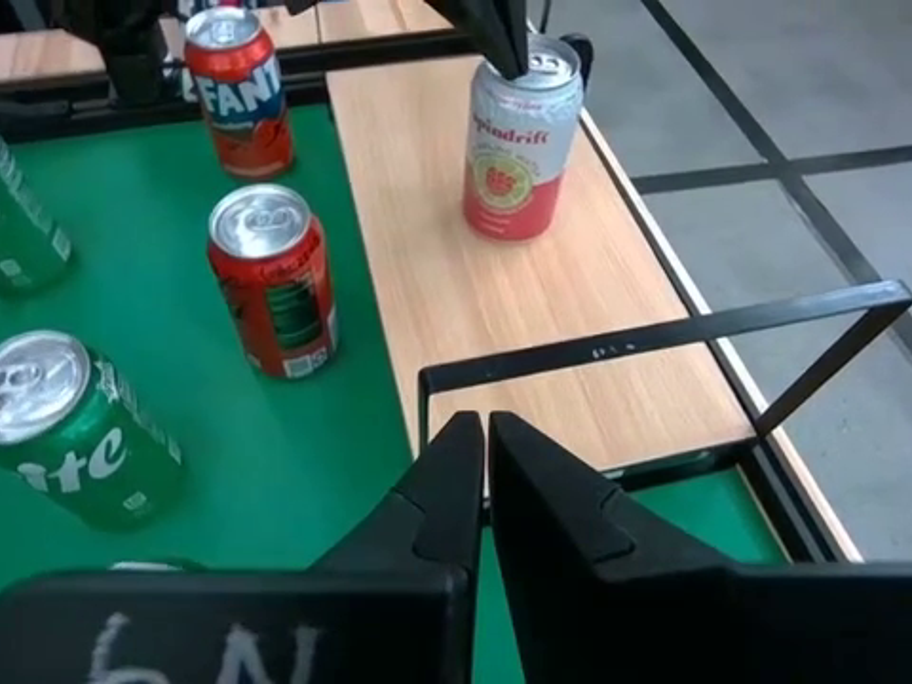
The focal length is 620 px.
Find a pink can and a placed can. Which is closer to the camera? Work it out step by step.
Pink can: pixel (527, 107), depth ≈ 33.0 cm
Placed can: pixel (63, 428), depth ≈ 26.6 cm
Compare the depths: 26.6 < 33.0
Closer: placed can
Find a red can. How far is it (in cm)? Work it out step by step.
Position in the image: (227, 50)
Edges: (202, 105), (279, 79)
Apparent size = √((279 - 202)² + (105 - 79)²) = 81 px
Actual size ≈ 6.0 cm
Depth = focal length × actual size / apparent size = 620 × 6.0 / 81 = 45.9 cm
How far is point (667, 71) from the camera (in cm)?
202.4
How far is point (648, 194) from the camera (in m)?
1.685
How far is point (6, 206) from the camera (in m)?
0.393
